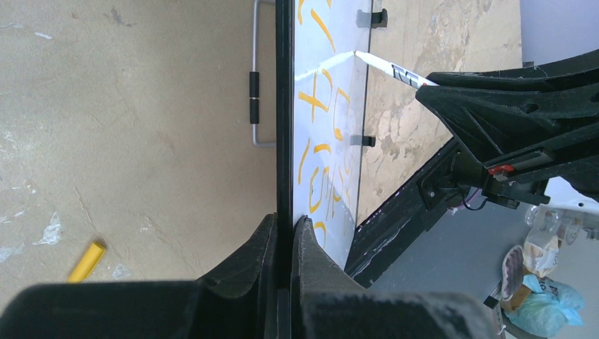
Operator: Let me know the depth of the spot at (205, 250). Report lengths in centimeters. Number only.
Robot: 34.1
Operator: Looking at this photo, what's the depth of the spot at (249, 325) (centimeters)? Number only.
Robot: 5.4
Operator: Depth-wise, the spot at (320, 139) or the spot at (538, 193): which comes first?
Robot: spot at (320, 139)
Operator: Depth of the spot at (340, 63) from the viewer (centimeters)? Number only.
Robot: 20.1
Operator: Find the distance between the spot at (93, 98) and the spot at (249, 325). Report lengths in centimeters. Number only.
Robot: 27.5
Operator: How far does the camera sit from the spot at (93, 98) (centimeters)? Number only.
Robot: 25.2
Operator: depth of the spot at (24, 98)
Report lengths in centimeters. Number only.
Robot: 23.0
